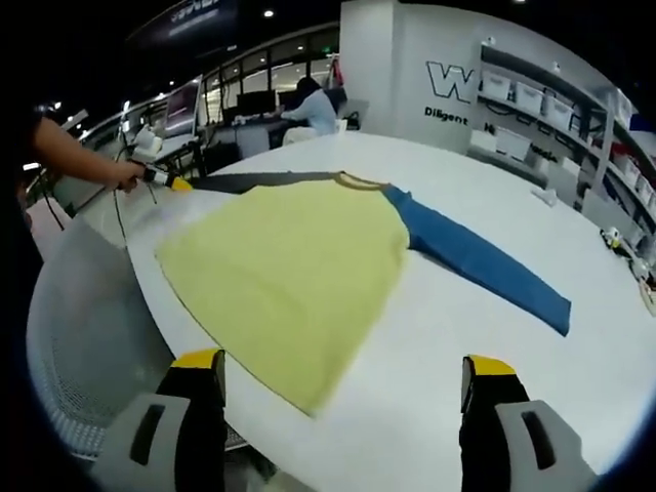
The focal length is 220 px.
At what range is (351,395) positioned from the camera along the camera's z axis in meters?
0.154

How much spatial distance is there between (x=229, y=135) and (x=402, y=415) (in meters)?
2.886

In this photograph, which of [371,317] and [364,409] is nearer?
[364,409]

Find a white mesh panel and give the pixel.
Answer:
[93, 350]

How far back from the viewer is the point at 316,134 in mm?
1879

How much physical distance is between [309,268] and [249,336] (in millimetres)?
112

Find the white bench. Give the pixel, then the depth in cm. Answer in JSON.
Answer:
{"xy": [436, 328], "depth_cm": 20.1}

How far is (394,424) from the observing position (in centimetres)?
13.2

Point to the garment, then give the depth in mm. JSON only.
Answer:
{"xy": [297, 271], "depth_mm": 261}

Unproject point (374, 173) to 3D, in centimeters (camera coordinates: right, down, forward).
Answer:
(9.0, -21.6, 53.3)

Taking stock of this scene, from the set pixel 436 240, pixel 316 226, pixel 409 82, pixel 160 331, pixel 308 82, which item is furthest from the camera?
pixel 409 82

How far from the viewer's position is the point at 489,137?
1.416 meters

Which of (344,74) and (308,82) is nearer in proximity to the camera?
(308,82)

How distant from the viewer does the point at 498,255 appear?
11.30 inches

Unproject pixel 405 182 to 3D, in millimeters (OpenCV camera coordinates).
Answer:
(159, -179, 491)

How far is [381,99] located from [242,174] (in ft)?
7.534

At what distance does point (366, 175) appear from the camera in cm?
51.8

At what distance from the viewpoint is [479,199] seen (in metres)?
0.456

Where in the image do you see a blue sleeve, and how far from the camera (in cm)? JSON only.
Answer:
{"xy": [477, 262], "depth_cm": 27.3}

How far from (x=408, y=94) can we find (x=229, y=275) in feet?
9.173

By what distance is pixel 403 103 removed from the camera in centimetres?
208.2
